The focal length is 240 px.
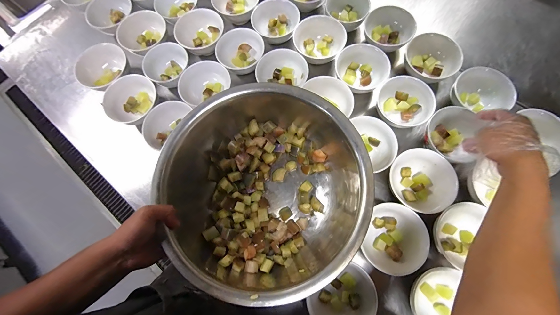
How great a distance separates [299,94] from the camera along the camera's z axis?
408 mm

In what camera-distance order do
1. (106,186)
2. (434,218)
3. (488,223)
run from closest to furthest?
(488,223), (434,218), (106,186)

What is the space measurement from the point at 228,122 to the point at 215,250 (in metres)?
0.234

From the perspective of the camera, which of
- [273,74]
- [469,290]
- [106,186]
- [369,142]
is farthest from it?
[106,186]

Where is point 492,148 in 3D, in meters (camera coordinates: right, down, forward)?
(0.308, -0.014, 0.349)

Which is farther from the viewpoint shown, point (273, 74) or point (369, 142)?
point (273, 74)

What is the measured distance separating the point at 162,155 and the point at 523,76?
2.682ft

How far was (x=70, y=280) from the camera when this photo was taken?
31.3cm

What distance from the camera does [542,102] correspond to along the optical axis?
561 mm

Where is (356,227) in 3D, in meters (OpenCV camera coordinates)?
(0.110, 0.100, 0.345)

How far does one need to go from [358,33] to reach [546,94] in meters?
0.459

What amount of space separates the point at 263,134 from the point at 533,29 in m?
0.751

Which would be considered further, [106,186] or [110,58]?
[106,186]

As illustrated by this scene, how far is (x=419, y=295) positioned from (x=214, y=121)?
19.38 inches

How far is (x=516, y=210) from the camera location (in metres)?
0.289

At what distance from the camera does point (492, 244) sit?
287 millimetres

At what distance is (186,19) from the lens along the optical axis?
61.2 centimetres

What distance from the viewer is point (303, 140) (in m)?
0.468

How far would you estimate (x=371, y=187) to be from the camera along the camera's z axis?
357 millimetres

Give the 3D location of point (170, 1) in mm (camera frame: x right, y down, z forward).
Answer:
(-297, -422, 650)

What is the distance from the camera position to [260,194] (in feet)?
1.471

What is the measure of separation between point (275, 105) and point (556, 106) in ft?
2.130
